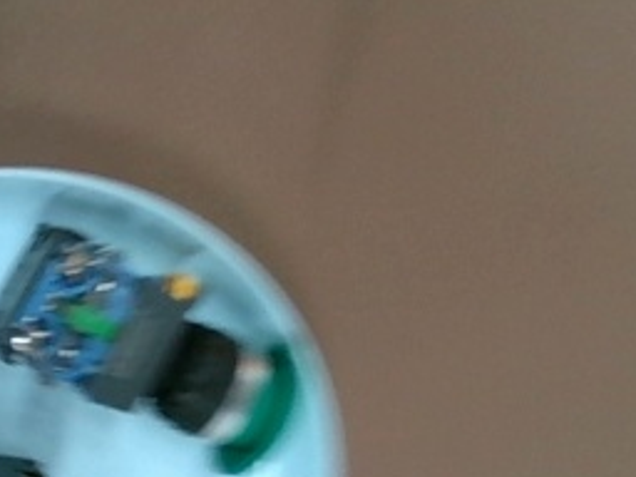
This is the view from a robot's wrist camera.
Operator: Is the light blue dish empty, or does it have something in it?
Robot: It has something in it.
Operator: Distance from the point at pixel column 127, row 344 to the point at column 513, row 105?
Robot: about 144 millimeters
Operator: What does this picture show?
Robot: It shows a light blue round dish holding what look like electronic parts, on a plain brown surface.
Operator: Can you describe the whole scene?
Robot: A light blue round dish is partly in view at the lower left, on a plain brown surface. In it is a blurry assembly with a blue, circuit-like section, dark grey and black parts, and a green rounded end. The rest of the brown surface is bare.
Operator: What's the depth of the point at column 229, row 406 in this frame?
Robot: about 241 millimeters
